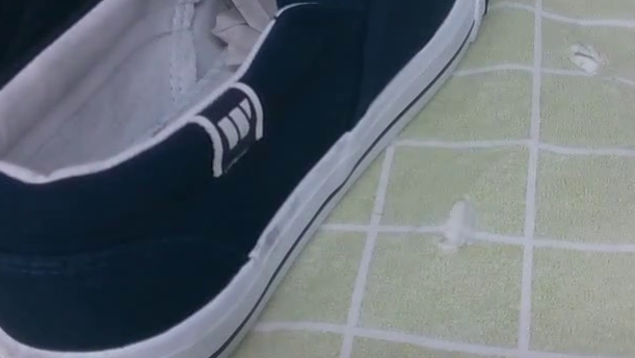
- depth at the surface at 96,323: 0.225 meters
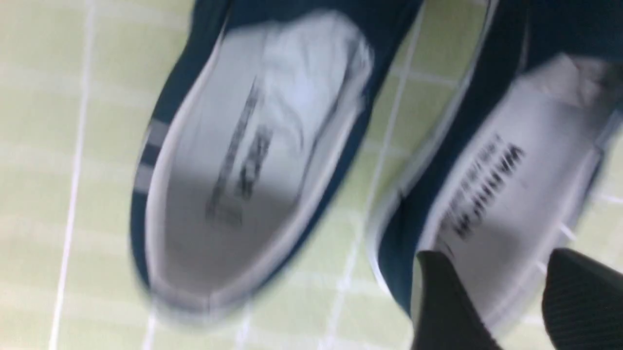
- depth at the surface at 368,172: 0.225 meters
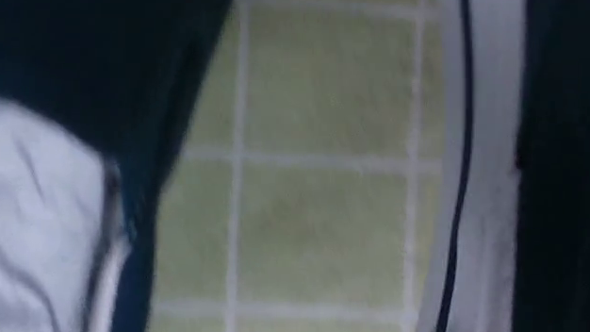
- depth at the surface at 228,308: 0.223 meters
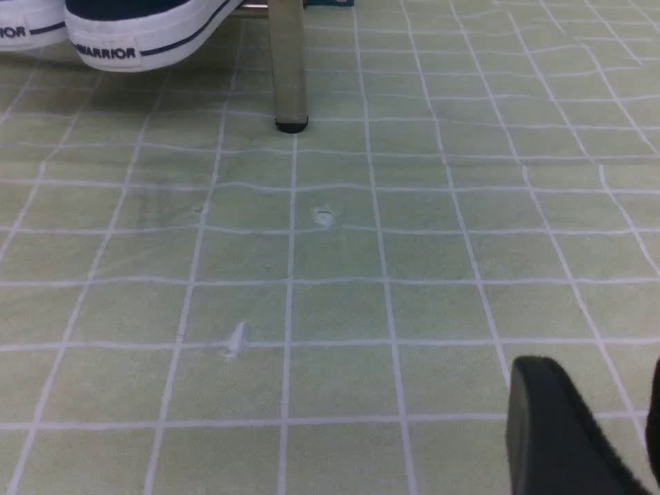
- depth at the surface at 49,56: 0.467 meters
